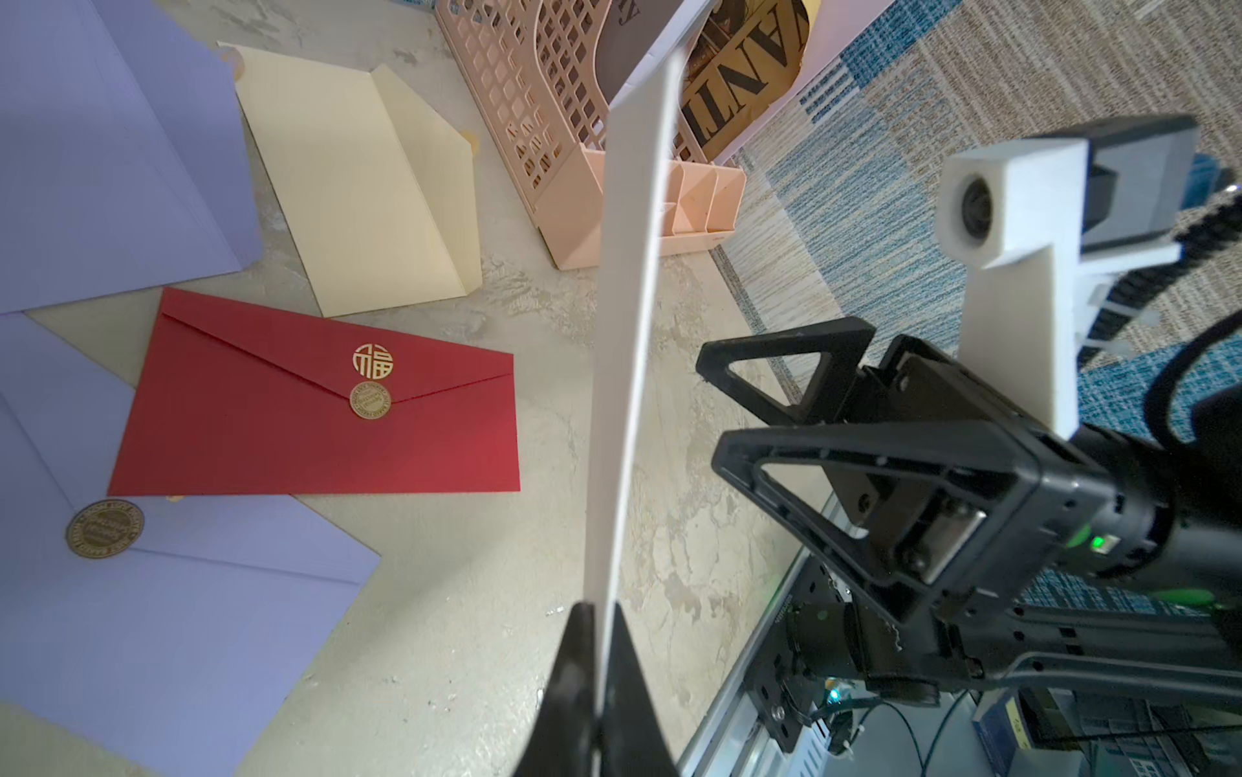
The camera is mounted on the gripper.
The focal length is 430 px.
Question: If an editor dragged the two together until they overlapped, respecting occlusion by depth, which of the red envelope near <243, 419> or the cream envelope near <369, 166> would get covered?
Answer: the cream envelope

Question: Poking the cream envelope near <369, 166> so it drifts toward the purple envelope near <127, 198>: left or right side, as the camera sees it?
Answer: right

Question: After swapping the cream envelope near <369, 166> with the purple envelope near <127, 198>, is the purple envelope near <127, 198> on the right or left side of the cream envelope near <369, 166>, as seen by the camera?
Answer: right

